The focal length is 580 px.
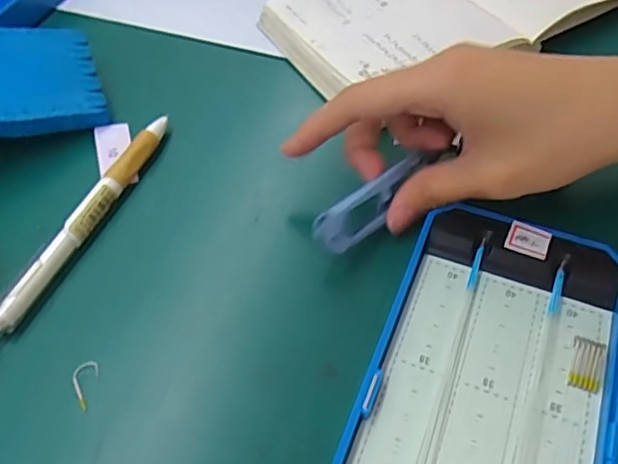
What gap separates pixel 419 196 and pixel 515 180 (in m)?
0.044

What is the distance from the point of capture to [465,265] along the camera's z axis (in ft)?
0.845

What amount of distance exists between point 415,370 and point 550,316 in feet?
0.210

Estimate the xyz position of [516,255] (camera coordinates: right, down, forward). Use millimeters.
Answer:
(92, 10, 254)

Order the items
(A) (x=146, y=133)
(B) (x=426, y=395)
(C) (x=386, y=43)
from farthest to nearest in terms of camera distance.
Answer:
(C) (x=386, y=43) → (A) (x=146, y=133) → (B) (x=426, y=395)

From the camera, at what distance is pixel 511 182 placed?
0.789ft

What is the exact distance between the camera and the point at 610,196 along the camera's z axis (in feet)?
0.917

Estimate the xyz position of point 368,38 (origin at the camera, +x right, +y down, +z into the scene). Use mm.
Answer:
(36, -116, 346)

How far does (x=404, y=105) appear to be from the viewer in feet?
0.791

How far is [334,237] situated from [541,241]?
0.305 feet

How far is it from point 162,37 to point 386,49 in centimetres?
14.9

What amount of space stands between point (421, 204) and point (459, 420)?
99 mm

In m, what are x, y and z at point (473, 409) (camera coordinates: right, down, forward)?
(0.062, 0.067, 0.218)

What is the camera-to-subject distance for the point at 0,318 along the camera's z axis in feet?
0.783

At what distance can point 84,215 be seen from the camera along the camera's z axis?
271mm

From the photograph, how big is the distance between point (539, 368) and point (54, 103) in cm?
27.0

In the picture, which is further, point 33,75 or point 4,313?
point 33,75

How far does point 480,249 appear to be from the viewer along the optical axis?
25.8 centimetres

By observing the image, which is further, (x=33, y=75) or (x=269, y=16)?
(x=269, y=16)

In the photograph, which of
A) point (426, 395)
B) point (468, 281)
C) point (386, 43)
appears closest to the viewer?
point (426, 395)

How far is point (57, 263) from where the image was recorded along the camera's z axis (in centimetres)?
25.8

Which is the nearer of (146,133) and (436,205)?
(436,205)

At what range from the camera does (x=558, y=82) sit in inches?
8.74
